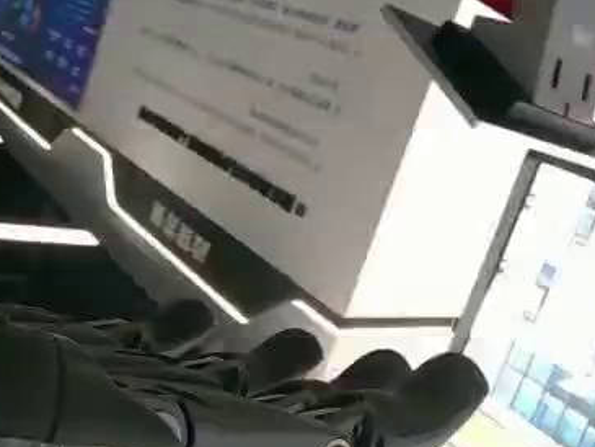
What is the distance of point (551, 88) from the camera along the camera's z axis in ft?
3.84

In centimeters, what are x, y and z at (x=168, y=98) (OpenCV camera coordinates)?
(-85.3, -82.8, 462.5)

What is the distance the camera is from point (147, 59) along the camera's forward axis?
4871mm

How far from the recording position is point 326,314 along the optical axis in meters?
3.49

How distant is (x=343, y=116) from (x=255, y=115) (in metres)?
0.67

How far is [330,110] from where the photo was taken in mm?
3565

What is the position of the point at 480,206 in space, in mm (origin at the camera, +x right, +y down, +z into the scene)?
(976, -95, 3792)

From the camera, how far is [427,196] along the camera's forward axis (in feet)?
11.36

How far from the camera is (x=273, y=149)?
3.85m

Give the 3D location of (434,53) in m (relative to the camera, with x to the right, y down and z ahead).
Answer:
(0.228, -0.285, 1.167)

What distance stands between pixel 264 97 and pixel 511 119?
9.665 ft

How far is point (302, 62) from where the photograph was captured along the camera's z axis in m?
3.75

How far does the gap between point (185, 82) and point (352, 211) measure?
1713 mm

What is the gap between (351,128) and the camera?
346.1 cm

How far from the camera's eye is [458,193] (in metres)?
3.61

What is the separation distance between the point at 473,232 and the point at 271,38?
1554 mm

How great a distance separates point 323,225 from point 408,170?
52.7cm

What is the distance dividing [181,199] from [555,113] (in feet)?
11.31
